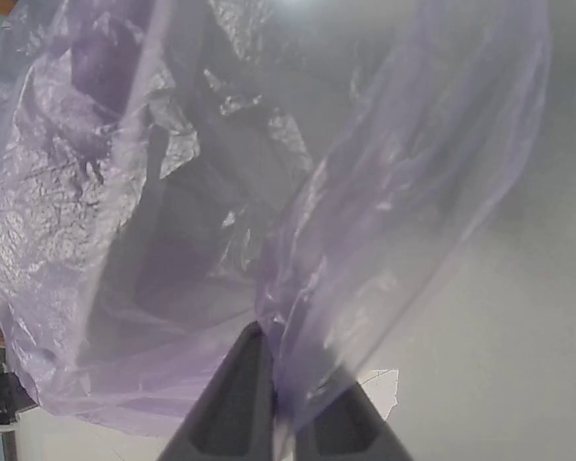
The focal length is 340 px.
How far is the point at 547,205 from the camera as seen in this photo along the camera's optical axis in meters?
0.18

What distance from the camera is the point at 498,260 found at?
0.21 meters

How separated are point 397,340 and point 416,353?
18mm

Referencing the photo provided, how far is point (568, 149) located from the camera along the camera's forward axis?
17.4 centimetres

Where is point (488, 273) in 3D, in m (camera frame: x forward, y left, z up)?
(0.210, -0.130, -0.033)

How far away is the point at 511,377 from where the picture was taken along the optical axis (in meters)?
0.19

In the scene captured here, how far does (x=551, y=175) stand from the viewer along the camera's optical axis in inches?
7.20

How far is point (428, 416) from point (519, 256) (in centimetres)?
12.8

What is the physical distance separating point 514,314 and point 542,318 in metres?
0.02

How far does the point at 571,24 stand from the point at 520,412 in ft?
0.84

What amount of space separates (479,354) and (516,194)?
107mm

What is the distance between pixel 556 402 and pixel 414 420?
0.324 ft

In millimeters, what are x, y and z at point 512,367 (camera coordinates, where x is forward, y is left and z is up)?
(194, -139, -93)

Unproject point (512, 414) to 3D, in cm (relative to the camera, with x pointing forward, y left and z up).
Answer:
(19.0, -13.9, -12.4)

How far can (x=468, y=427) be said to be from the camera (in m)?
0.21

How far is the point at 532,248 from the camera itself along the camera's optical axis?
190mm

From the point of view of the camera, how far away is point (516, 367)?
0.19 m

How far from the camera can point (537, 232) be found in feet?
0.62
